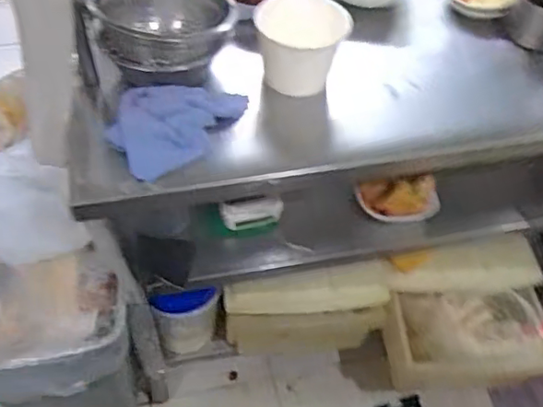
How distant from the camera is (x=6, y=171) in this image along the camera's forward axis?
0.981m

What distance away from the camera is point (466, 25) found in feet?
3.407

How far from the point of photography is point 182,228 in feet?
3.471

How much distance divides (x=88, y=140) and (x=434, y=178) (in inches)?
26.10

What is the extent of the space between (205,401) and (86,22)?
957 mm

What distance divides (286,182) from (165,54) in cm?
24.0

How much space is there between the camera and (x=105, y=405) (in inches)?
54.06

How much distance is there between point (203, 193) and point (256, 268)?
32.6 centimetres

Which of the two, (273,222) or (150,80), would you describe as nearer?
(150,80)

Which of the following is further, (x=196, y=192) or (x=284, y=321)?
(x=284, y=321)

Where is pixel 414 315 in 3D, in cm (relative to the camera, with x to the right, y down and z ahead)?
(28.6, 22.3, 118.9)

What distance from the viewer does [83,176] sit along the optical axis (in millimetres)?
754

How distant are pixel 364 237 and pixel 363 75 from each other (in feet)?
1.008

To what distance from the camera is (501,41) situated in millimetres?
1013

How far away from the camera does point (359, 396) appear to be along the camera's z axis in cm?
143.9

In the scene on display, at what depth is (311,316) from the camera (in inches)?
46.29

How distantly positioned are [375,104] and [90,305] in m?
0.615

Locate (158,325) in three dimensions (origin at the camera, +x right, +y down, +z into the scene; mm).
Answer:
(-216, 231, 1111)

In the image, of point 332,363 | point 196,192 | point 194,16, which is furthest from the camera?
point 332,363

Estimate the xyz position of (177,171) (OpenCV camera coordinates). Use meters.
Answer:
(-0.124, -0.042, 0.756)

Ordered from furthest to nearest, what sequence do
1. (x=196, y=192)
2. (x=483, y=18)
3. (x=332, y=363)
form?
(x=332, y=363), (x=483, y=18), (x=196, y=192)

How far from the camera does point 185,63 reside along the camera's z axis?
31.09 inches

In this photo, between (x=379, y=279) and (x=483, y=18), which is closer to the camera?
(x=483, y=18)
